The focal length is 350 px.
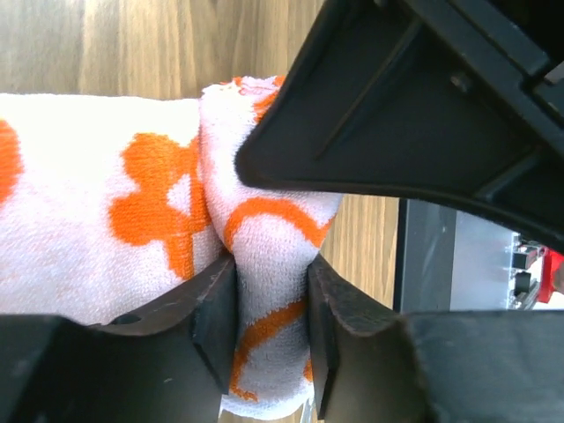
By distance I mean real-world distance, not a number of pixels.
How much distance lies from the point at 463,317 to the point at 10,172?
10.9 cm

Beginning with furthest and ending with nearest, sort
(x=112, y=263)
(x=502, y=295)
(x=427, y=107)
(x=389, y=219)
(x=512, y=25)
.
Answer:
(x=502, y=295) → (x=389, y=219) → (x=112, y=263) → (x=427, y=107) → (x=512, y=25)

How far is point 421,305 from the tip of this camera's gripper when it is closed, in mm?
239

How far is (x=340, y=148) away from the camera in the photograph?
0.102 meters

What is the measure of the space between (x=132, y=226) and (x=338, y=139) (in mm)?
70

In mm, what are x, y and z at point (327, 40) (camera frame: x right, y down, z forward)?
(12, -49, 96)

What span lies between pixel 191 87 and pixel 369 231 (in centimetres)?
16.0

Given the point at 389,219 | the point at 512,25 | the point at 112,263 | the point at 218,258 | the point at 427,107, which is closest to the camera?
the point at 512,25

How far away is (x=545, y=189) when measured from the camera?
0.234ft

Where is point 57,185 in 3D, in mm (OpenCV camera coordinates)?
(-65, -9, 98)

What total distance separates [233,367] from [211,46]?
125mm

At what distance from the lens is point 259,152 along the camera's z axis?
118 mm

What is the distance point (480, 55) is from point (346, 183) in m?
0.045

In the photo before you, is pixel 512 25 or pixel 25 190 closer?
pixel 512 25

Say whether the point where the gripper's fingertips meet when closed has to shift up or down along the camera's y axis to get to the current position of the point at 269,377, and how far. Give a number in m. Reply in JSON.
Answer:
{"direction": "down", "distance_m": 0.043}

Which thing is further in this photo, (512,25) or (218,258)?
(218,258)

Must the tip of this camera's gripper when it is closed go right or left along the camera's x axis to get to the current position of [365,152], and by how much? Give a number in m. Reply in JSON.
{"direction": "right", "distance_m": 0.029}

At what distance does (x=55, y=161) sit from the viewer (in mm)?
97

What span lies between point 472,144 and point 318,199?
0.170 feet

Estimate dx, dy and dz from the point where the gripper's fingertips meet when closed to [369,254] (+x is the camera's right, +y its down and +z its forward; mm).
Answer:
(67, 11, 98)

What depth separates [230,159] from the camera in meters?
0.123

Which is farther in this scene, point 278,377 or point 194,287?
point 278,377

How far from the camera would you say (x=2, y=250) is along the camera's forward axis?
91 mm

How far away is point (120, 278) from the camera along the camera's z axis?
0.359 ft

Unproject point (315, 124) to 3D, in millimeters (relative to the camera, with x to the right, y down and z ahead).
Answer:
(9, -28, 105)

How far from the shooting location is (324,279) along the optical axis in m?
0.105

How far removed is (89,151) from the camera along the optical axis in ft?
0.337
